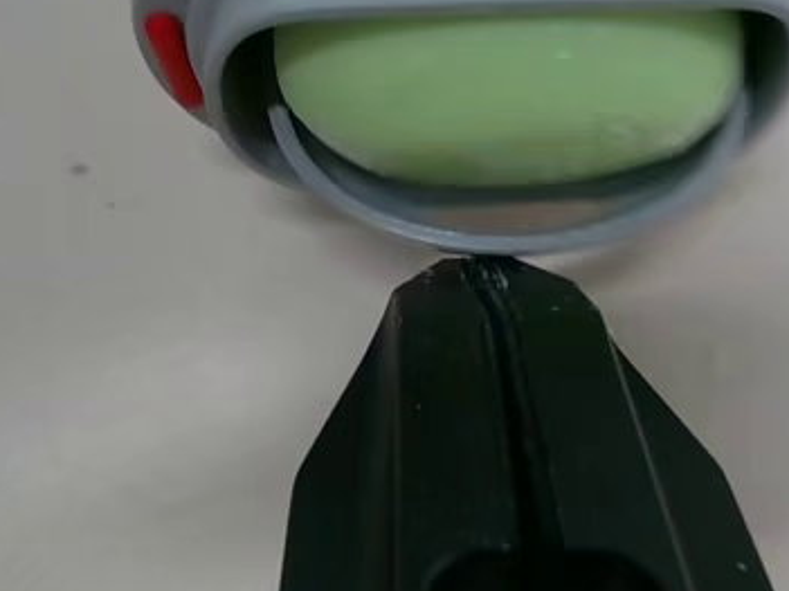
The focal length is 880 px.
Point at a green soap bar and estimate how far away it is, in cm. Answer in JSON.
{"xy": [502, 97], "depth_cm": 8.3}
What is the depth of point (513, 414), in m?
0.068
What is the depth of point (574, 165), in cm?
8.8
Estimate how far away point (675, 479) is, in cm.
6.3
